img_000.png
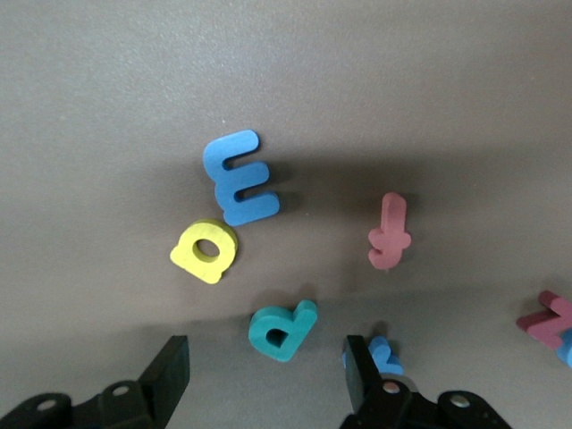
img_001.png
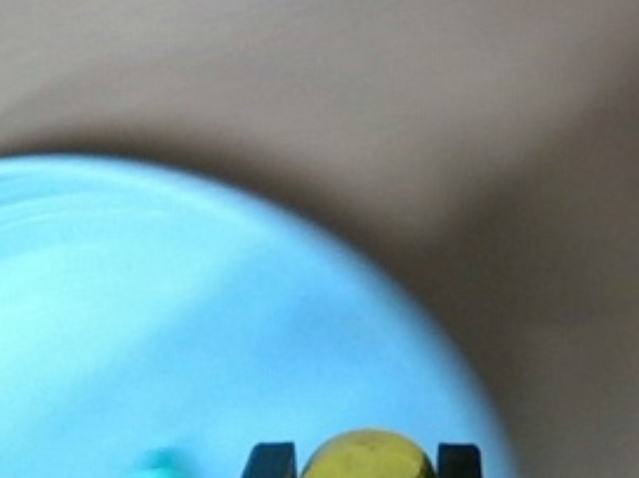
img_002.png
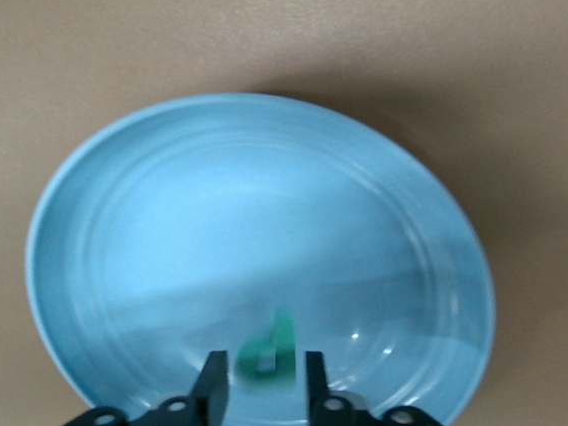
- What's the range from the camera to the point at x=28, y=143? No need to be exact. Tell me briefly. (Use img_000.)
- Close to 5 inches.
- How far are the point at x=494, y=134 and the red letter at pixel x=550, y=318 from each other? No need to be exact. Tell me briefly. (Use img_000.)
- They're about 4 inches apart.
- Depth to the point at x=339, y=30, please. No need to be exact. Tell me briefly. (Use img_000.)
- Close to 5 inches.
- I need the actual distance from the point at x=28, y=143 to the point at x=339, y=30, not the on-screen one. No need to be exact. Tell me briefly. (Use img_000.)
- About 5 inches, straight-line.
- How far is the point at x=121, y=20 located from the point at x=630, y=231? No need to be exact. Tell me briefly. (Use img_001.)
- Close to 5 inches.
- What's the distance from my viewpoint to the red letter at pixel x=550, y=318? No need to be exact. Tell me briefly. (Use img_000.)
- It's about 7 inches away.
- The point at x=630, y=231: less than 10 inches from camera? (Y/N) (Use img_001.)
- Y
